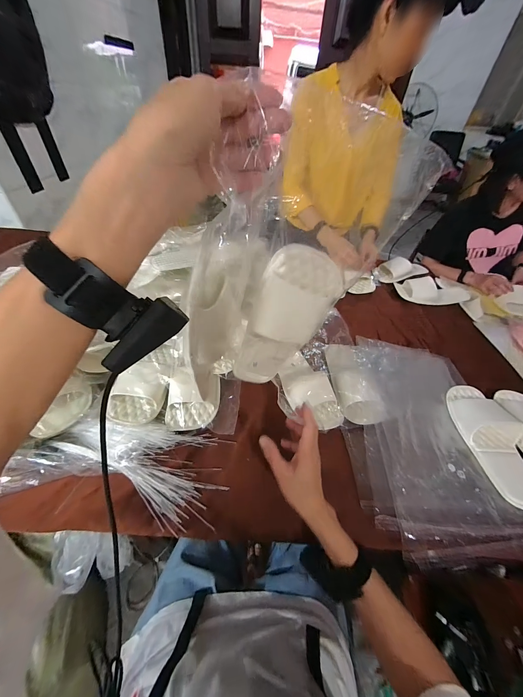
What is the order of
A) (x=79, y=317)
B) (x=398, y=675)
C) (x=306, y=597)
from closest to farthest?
(x=79, y=317) < (x=398, y=675) < (x=306, y=597)

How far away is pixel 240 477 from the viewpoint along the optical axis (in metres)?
0.47

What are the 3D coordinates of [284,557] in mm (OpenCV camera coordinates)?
(53, 483, 599)

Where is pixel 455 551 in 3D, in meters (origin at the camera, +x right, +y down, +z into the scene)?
(0.293, 0.307, 0.391)

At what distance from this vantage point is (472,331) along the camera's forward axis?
809 millimetres

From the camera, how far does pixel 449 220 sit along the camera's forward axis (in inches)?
55.04

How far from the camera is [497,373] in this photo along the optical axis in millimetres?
709

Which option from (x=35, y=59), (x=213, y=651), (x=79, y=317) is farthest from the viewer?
(x=35, y=59)

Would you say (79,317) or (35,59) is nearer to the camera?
(79,317)

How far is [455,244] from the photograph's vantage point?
140.7 cm

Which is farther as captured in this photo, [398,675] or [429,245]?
[429,245]

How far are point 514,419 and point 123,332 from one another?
2.388 ft

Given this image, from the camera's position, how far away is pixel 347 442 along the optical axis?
0.51m

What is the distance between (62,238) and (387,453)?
1.666 feet

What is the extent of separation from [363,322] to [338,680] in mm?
766

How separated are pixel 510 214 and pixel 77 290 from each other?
5.664 ft

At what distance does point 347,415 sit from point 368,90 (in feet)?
3.30

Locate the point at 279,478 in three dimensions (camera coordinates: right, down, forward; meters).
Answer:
(0.025, 0.185, 0.368)

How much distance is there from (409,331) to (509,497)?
0.47 meters

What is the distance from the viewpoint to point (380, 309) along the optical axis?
0.86m

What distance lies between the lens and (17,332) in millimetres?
154

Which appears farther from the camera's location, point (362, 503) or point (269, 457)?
point (362, 503)

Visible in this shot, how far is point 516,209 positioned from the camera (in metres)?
1.16
